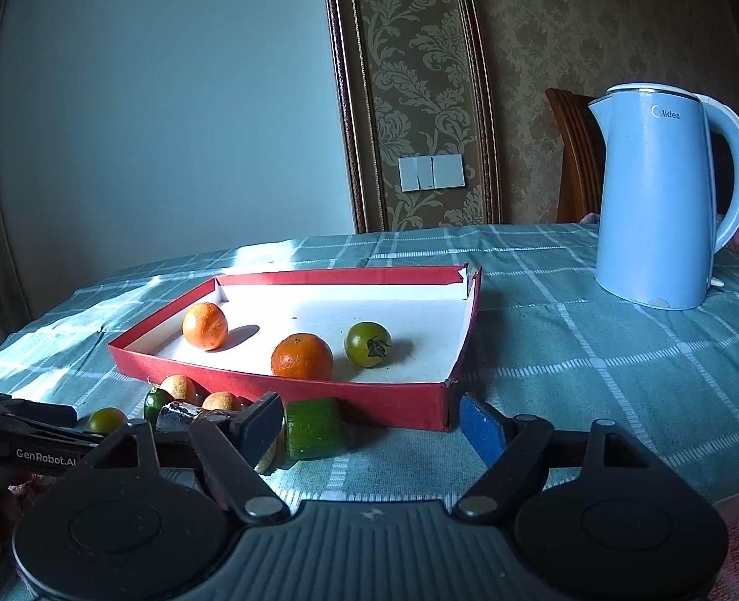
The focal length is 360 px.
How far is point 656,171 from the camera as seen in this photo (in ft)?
0.857

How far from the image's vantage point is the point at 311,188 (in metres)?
0.922

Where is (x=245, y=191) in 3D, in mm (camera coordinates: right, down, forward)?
(-334, -295, 917)

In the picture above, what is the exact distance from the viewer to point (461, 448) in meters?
0.187

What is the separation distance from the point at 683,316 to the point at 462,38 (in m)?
0.903

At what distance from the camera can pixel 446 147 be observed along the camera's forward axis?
0.893 m

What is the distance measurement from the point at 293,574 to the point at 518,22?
129.2 centimetres

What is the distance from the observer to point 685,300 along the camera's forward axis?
0.900 ft

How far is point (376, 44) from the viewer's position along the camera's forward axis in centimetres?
77.1

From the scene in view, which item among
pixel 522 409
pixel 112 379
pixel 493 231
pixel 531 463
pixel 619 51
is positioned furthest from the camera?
pixel 619 51

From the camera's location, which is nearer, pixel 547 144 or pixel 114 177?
pixel 114 177

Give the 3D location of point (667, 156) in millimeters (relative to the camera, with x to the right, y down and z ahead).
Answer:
(289, -143, 246)

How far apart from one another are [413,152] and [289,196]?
0.345 m

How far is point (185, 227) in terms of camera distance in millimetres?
940

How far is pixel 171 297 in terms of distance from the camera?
513 millimetres

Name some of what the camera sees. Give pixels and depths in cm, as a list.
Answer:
- green tomato (368,344): 25.9 cm
- red tray (390,401): 19.7 cm
- blue electric kettle (662,201): 26.5 cm

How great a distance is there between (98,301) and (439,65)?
971 mm

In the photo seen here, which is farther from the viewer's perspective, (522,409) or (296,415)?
(522,409)
